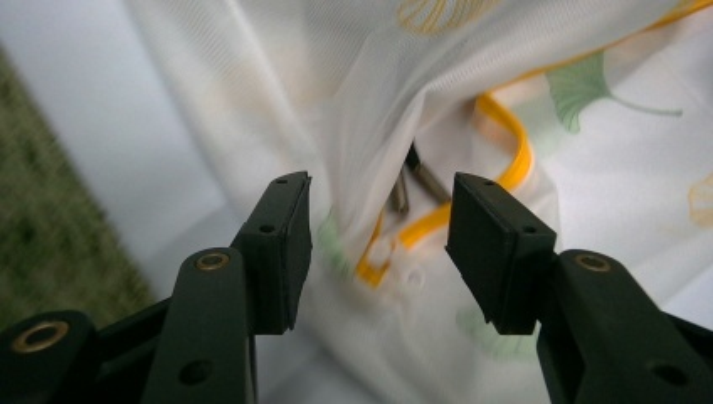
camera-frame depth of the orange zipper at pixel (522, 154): 0.14 m
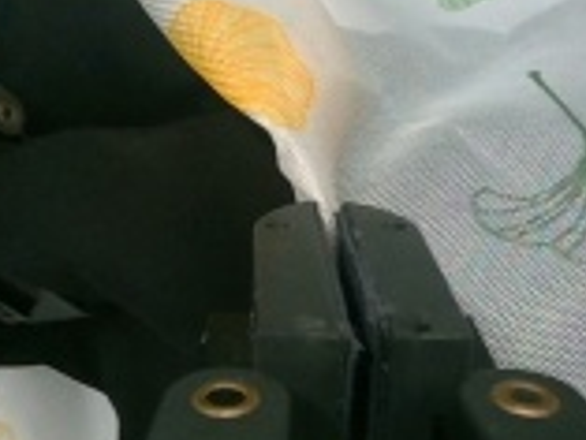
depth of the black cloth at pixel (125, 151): 0.17 m
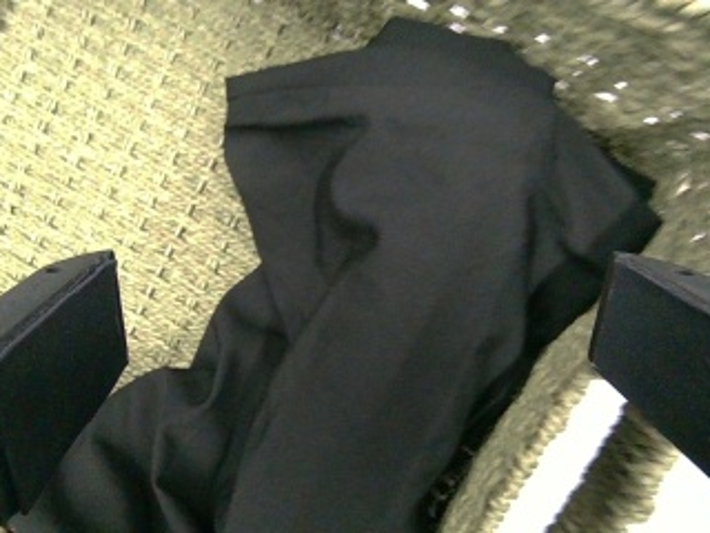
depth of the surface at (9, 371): 0.06 m
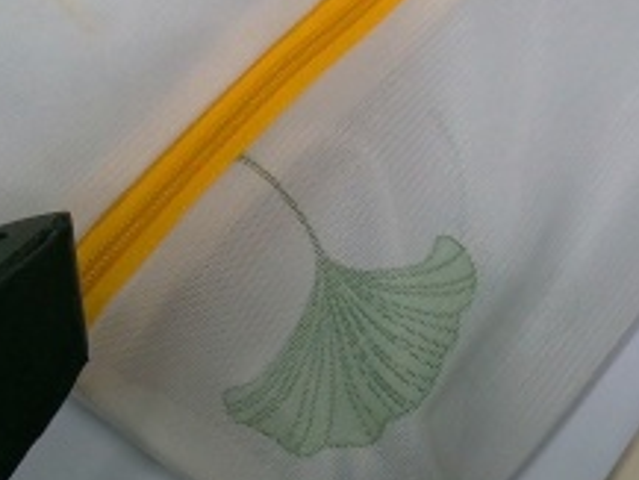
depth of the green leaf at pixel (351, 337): 0.14 m
